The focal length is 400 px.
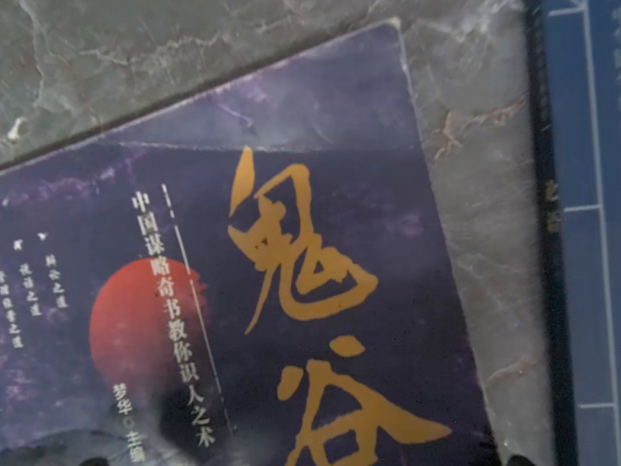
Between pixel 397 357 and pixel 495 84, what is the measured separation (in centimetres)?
7.8

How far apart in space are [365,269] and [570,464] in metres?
0.075

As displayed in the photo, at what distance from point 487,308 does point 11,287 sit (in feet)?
0.466

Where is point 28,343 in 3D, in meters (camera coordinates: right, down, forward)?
(-0.086, 0.032, 0.118)

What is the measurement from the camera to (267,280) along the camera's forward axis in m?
0.111

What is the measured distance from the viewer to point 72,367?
0.380 feet

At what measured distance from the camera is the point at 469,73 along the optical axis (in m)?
0.120

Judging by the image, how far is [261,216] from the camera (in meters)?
0.112

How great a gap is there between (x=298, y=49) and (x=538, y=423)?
12.6 centimetres

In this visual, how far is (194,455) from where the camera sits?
111mm

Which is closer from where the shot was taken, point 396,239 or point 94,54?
point 396,239

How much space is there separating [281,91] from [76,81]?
0.070m

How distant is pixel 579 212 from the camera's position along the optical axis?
4.10 inches

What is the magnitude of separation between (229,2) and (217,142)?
0.144 feet

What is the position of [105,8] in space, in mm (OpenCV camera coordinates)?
(-66, -66, 132)

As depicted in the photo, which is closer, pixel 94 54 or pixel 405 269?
pixel 405 269

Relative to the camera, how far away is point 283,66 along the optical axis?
120mm

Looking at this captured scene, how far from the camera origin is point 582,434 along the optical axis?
0.102 m

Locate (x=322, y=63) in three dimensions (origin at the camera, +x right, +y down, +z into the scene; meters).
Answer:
(0.003, -0.044, 0.117)

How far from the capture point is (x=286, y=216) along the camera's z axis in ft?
0.367
